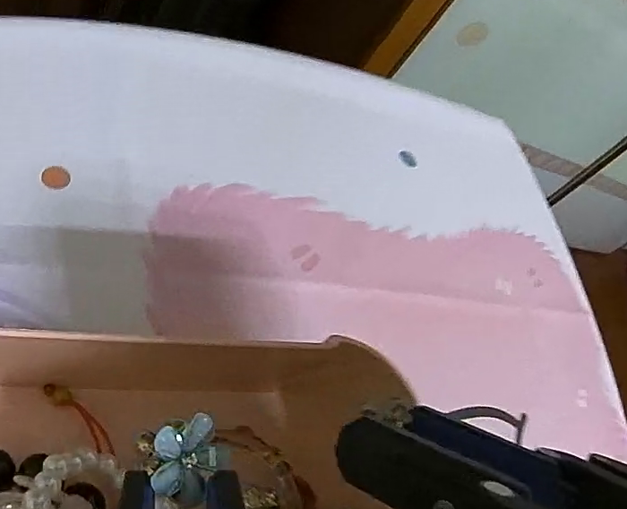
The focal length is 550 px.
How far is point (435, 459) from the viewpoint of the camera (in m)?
0.121

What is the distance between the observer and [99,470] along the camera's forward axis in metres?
0.141

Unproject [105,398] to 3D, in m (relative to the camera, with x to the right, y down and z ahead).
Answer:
(-0.070, 0.049, 0.174)

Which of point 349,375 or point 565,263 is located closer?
point 349,375

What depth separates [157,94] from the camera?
0.264 metres

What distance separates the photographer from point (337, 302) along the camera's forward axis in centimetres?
25.3

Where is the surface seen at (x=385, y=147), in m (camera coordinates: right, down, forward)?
(0.046, -0.066, 0.336)

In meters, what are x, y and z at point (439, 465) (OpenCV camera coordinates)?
(0.031, 0.046, 0.119)

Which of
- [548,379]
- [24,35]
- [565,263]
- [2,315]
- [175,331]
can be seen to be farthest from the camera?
[565,263]

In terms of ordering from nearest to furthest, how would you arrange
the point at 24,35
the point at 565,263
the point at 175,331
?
the point at 175,331, the point at 24,35, the point at 565,263

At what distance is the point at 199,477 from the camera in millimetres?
115

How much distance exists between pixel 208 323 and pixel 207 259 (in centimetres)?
3.0

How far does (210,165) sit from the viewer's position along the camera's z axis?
0.257 m

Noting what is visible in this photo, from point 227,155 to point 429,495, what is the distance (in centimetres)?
19.3

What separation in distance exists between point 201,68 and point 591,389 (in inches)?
12.52

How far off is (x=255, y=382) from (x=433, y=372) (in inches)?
4.20

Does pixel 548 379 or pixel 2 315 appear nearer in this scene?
pixel 2 315

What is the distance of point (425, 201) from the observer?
1.078 feet

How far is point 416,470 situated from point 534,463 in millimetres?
42

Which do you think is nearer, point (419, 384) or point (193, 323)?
point (193, 323)

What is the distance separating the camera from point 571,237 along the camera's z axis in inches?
68.52

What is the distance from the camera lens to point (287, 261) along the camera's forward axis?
0.821 ft

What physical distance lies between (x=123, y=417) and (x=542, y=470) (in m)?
0.137
